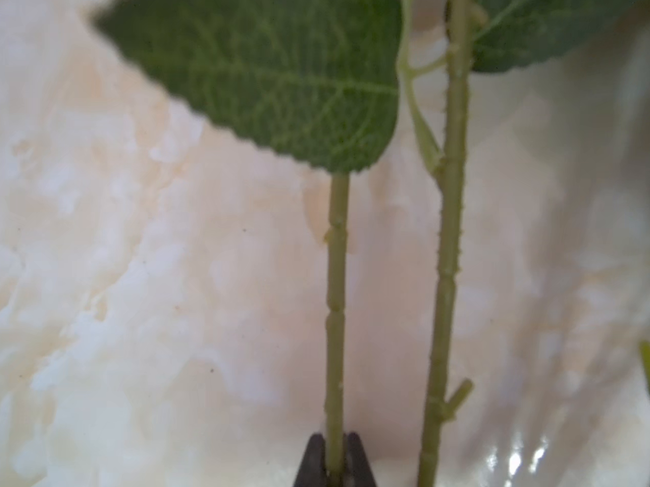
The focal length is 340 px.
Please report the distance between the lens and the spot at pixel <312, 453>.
3.2 in.
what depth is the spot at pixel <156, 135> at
4.2 in.
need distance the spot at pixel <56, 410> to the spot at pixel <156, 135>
3.6 in.
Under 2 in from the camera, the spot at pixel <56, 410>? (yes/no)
No.
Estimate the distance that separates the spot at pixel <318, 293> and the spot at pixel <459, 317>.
1.6 in.
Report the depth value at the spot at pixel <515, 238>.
3.5 in.
